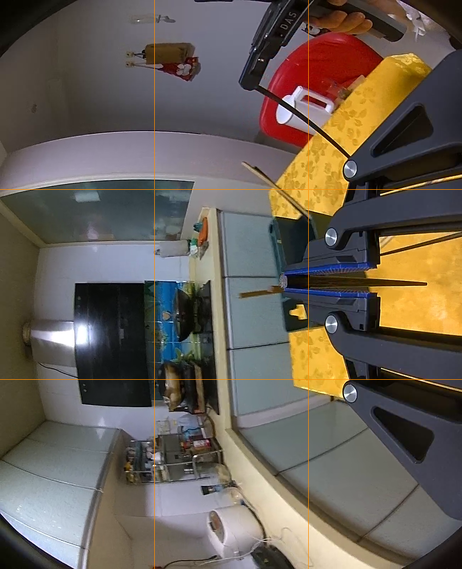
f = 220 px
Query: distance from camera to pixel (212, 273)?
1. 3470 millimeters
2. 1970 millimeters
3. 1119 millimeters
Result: 3
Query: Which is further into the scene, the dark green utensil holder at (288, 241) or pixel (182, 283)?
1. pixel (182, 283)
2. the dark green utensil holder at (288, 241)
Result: 1
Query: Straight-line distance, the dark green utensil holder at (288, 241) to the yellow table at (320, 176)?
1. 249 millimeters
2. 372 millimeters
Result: 1
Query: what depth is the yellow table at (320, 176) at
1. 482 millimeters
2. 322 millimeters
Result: 1
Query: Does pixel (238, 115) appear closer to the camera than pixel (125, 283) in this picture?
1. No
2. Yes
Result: 1
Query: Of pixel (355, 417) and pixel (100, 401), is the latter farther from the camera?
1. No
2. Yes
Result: 2
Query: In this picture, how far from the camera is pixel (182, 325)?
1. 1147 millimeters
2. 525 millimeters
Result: 1
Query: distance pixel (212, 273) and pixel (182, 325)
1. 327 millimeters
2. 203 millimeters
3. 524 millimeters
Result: 1
